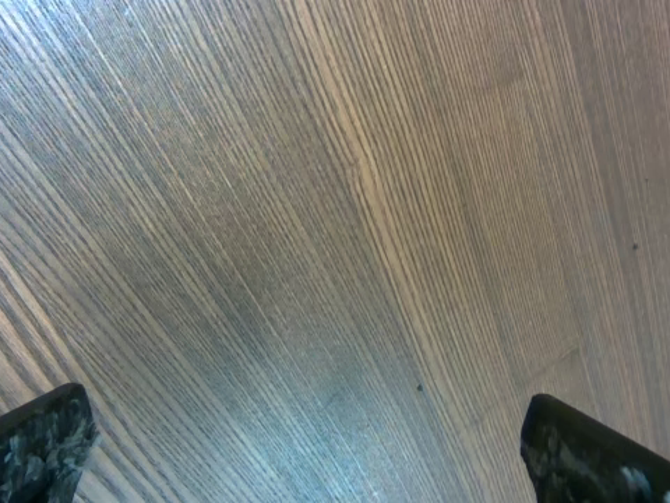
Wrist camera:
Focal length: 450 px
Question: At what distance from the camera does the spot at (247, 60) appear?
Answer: 160 millimeters

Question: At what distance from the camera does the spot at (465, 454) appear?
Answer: 257 millimeters

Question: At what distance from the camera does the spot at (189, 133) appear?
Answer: 157 millimeters

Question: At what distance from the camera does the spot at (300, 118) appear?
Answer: 173 millimeters

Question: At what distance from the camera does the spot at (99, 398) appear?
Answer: 164 millimeters

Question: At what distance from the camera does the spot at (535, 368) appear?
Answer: 265 millimeters

